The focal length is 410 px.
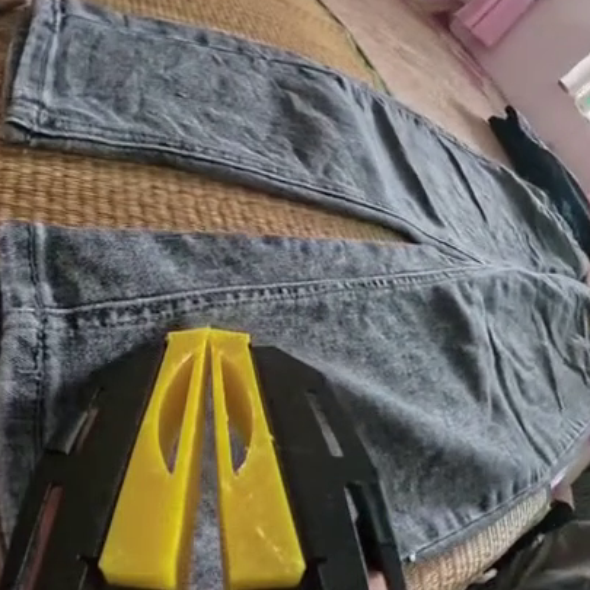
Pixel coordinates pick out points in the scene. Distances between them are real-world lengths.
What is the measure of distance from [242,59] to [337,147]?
0.539ft

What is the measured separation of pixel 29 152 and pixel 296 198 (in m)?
0.233

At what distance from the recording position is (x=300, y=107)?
46.8cm

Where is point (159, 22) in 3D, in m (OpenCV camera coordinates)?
(-0.139, -0.316, 0.398)

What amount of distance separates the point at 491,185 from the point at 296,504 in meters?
0.983

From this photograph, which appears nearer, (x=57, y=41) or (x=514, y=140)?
(x=57, y=41)

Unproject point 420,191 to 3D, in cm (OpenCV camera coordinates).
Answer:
(18.0, -14.6, 57.2)

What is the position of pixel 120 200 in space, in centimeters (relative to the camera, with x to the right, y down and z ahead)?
(-12.2, -6.9, 27.1)

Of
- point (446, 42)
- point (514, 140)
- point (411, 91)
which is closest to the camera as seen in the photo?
point (411, 91)

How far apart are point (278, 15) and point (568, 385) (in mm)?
831

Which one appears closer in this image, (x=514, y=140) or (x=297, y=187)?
(x=297, y=187)

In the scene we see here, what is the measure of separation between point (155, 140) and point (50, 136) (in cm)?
8.3

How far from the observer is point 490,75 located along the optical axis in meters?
2.450

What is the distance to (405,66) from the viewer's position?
1.011 metres

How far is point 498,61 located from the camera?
7.869 feet

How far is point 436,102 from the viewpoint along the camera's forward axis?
0.984m

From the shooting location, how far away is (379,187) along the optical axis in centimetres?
47.1

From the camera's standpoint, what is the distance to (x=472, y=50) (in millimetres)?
2504

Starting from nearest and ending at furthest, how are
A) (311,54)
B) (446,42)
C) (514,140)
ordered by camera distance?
(311,54) < (514,140) < (446,42)

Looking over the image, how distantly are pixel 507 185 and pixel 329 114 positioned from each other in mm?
701

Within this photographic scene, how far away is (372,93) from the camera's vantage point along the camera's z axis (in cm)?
64.1

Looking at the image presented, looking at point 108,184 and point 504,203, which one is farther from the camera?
point 504,203

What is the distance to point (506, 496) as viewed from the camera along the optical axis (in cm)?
36.6
